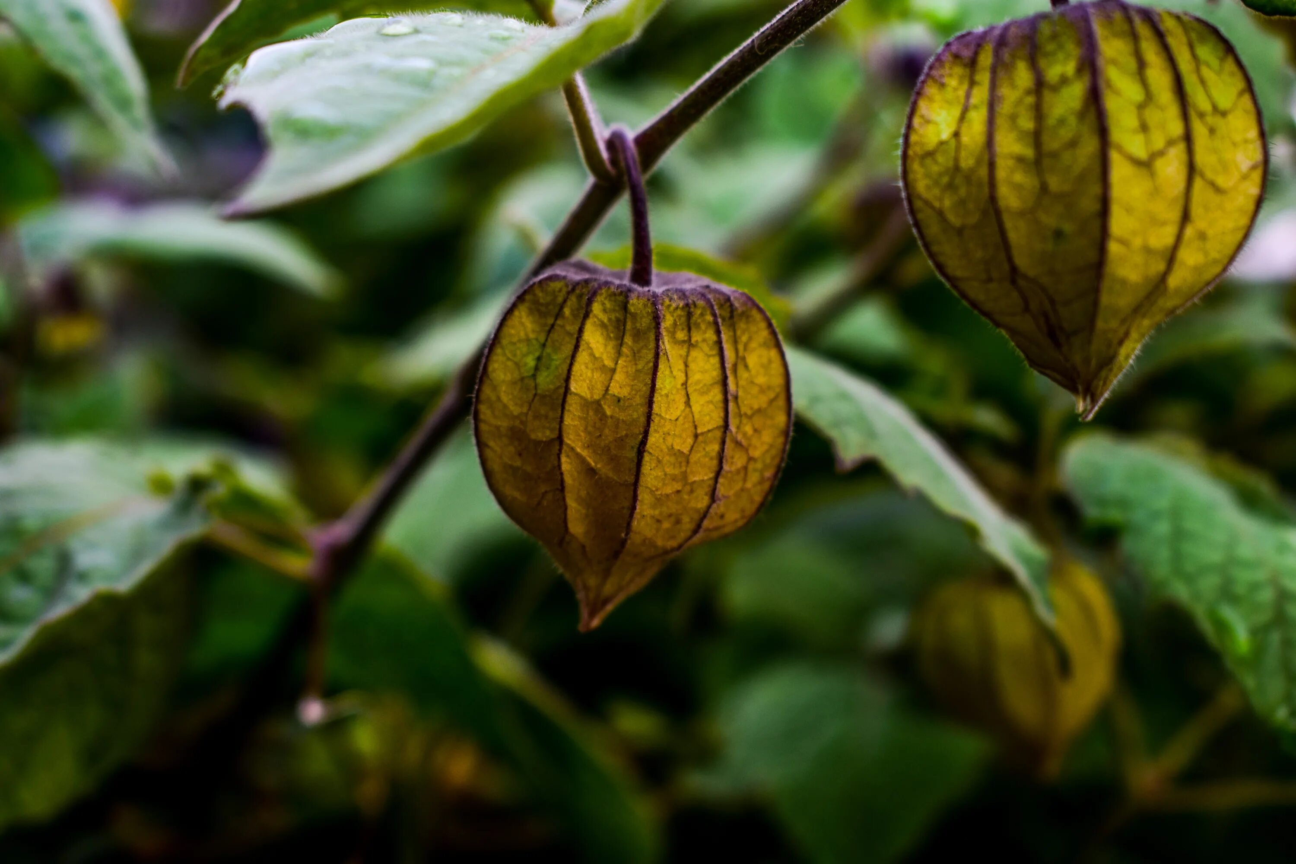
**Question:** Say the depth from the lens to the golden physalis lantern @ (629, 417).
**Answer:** Depth: 16.0 centimetres.

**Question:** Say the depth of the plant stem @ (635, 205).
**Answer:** Depth: 16.2 centimetres.

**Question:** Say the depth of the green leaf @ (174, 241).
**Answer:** Depth: 27.8 centimetres.

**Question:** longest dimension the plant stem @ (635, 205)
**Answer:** Estimated 1.6 centimetres.

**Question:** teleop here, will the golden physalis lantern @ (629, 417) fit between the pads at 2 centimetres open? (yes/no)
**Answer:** No.

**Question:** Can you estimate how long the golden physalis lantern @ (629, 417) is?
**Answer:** About 5.0 centimetres, I think.

